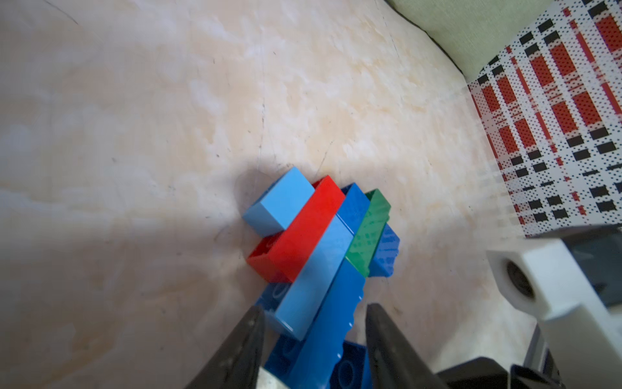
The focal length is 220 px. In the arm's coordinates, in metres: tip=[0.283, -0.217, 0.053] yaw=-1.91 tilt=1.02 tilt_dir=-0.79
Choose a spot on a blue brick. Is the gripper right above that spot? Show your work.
Blue brick: at (270, 215)
Going straight down, the gripper lands at: (296, 313)
Offset right in the image ≈ -0.018 m
Offset up in the image ≈ 0.044 m
Image right, in the arm's axes = (cos(yaw), sin(yaw)) = (cos(-1.91), sin(-1.91)) = (-0.333, -0.943)
Image up, in the arm's axes = (-sin(yaw), cos(yaw)) = (0.943, -0.333)
Move = offset right × image right + offset up × image up = -0.018 × (-0.333, -0.943) + 0.044 × (0.943, -0.333) = (0.047, 0.002) m
Target = tip + move = (0.283, -0.217) + (0.047, 0.002) = (0.330, -0.215) m
Distance to move = √(0.047² + 0.002²) = 0.047 m
Lined up (within 0.02 m)? 0.047 ≥ 0.02, so no
